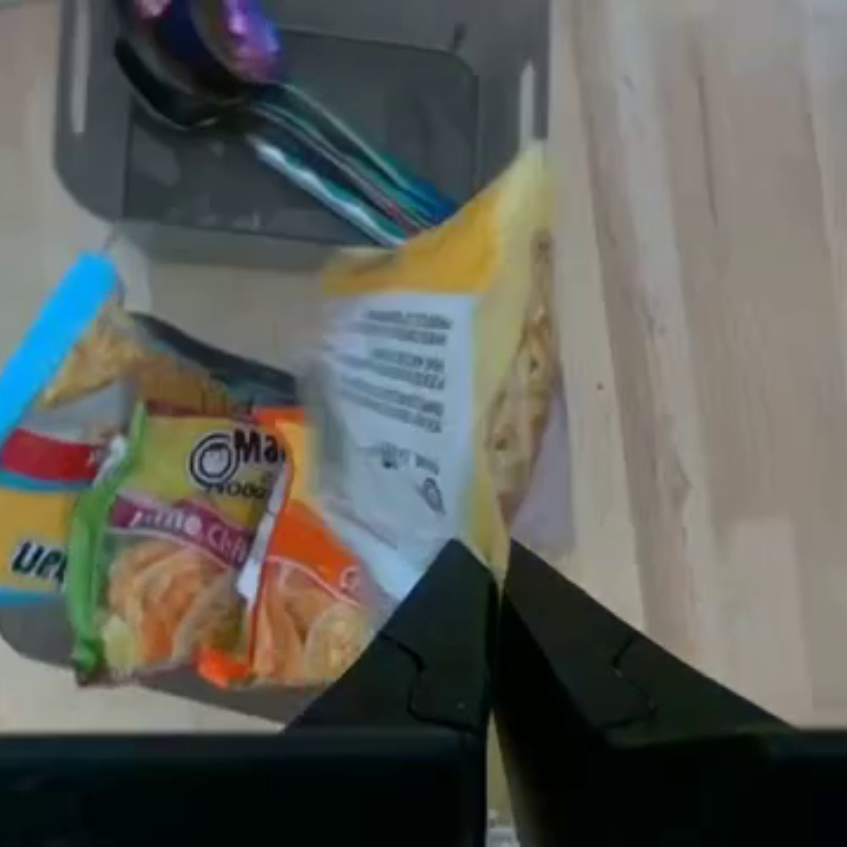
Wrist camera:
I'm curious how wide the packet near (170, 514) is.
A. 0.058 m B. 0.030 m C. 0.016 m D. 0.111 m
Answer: A.
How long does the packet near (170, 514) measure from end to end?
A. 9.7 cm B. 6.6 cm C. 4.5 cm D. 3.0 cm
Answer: A.
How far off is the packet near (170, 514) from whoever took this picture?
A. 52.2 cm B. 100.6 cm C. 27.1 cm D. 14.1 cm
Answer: C.
